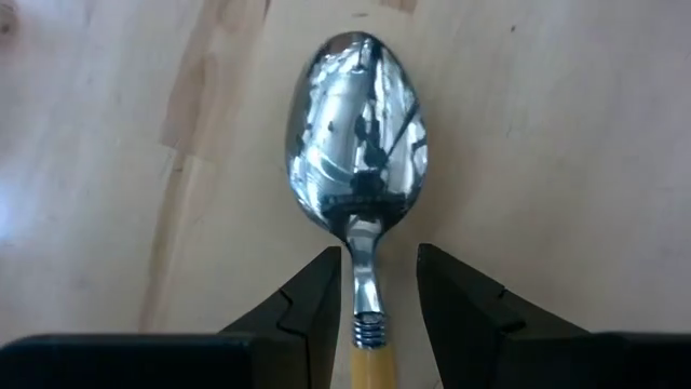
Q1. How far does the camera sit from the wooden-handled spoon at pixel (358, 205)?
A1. 9.6 cm from the camera.

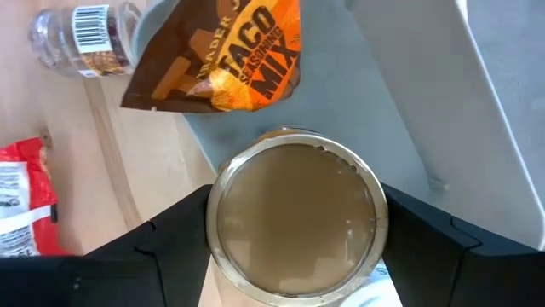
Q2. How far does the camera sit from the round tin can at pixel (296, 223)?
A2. 9.0 cm from the camera.

